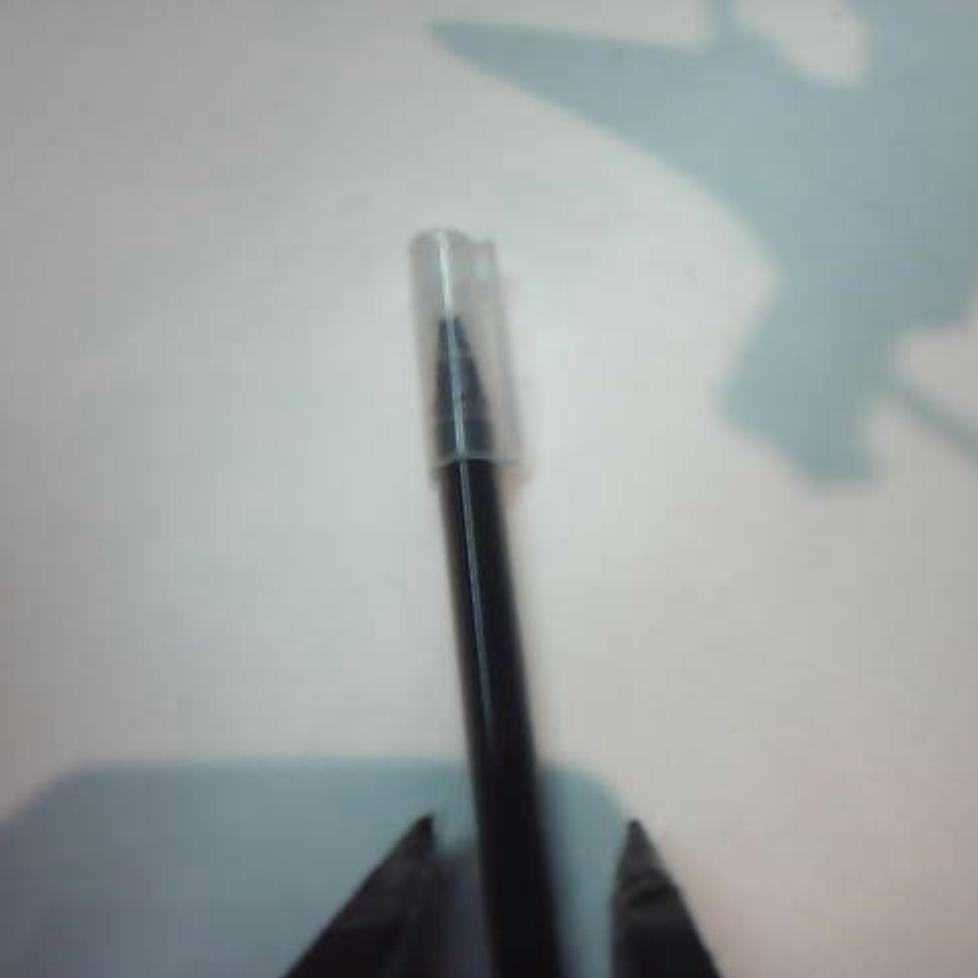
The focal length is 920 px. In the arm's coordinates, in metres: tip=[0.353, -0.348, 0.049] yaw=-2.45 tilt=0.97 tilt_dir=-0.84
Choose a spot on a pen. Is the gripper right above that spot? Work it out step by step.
Pen: at (483, 634)
Spot straight below the gripper: (536, 867)
Error right in the picture ~ -0.008 m
Error up in the picture ~ 0.025 m
Picture right, in the arm's axes = (cos(yaw), sin(yaw)) = (cos(-2.45), sin(-2.45)) = (-0.770, -0.638)
Picture up, in the arm's axes = (-sin(yaw), cos(yaw)) = (0.638, -0.770)
Move = error right * picture right + error up * picture up = -0.008 * (-0.770, -0.638) + 0.025 * (0.638, -0.770) = (0.022, -0.014) m
Goal = tip + move = (0.353, -0.348) + (0.022, -0.014) = (0.375, -0.362) m
Length of the move = sqrt(0.022**2 + (-0.014)**2) = 0.026 m
Lined up (within 0.02 m)? 0.026 >= 0.02, so no
